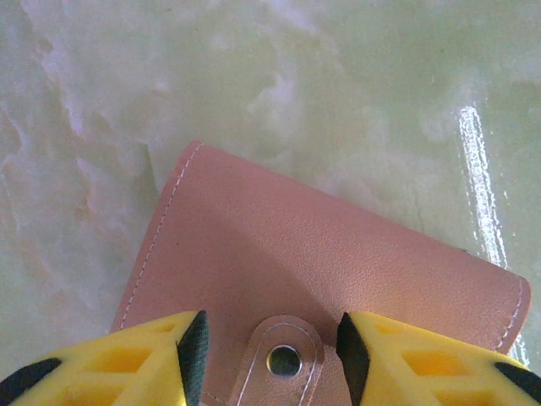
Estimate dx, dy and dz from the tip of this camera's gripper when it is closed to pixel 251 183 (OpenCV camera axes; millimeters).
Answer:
(-7, -35, 1)

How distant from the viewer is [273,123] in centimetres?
11.5

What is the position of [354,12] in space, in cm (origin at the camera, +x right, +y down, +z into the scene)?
(2.9, -6.5, 11.2)

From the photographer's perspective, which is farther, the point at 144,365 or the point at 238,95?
the point at 238,95

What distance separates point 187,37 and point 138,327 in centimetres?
9.9

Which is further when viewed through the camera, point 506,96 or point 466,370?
point 506,96

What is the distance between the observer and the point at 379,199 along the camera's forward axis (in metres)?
0.110

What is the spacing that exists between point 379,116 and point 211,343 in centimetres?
8.9

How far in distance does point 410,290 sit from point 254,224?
48 mm

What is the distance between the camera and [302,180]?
114 millimetres

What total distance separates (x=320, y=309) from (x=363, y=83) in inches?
2.93

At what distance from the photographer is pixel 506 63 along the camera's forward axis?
0.105 m

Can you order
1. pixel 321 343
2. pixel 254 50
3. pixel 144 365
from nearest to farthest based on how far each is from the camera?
1. pixel 144 365
2. pixel 321 343
3. pixel 254 50

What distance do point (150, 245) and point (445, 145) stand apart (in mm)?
98

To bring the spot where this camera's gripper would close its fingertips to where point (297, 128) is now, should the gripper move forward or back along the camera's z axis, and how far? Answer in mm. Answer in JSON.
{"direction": "forward", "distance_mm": 19}

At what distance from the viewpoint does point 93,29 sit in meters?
0.126

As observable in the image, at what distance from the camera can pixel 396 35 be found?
0.110 meters

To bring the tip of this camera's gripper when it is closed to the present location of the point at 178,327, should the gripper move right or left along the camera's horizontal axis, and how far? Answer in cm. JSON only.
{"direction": "left", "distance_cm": 2.3}

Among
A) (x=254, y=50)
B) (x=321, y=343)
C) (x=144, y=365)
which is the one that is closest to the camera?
(x=144, y=365)

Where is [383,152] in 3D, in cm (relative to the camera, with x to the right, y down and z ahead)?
(3.7, -1.7, 11.0)

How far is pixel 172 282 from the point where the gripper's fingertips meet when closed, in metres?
0.030

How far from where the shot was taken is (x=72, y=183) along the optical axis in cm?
12.6

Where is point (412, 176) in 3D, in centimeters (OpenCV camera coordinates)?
(4.7, -0.9, 10.9)

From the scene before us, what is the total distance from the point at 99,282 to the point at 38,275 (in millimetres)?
26

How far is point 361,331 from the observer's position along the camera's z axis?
0.078 metres

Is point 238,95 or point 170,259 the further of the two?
point 238,95

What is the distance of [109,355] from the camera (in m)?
0.069
